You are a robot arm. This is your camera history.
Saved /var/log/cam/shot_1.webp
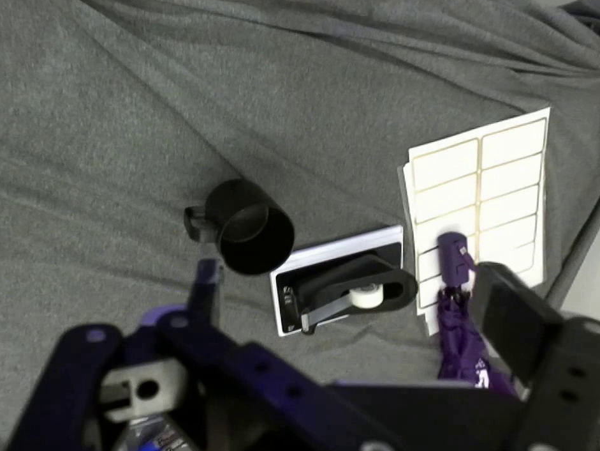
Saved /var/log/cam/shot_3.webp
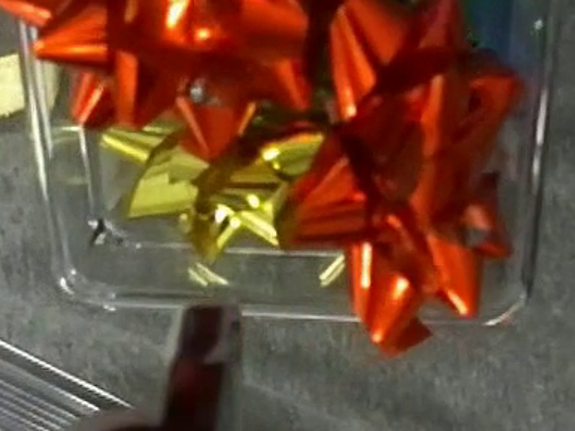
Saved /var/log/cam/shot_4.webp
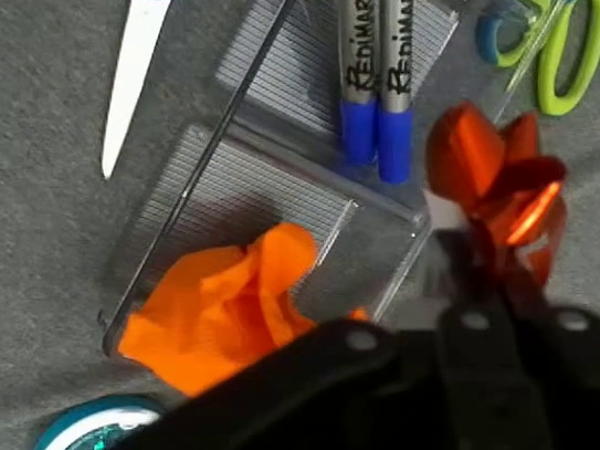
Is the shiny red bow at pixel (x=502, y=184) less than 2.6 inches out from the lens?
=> no
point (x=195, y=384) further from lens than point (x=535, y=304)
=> yes
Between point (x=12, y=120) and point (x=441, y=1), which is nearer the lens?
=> point (x=12, y=120)
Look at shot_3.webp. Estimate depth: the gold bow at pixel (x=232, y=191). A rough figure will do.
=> ~9 inches
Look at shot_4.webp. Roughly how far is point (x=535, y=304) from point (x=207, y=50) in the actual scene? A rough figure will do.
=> ~11 inches
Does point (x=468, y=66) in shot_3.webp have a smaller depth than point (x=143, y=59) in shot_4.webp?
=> yes
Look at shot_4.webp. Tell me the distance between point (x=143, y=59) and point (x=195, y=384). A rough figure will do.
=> ~6 inches
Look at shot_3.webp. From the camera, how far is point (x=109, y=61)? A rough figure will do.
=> ~8 inches
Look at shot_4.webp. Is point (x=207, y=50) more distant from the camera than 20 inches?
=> no
